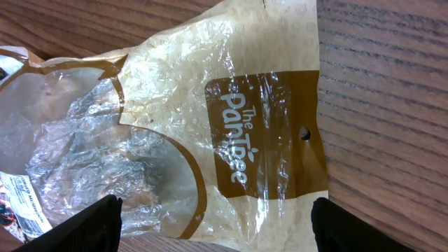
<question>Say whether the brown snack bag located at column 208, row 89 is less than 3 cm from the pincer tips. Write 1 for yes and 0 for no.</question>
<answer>0</answer>
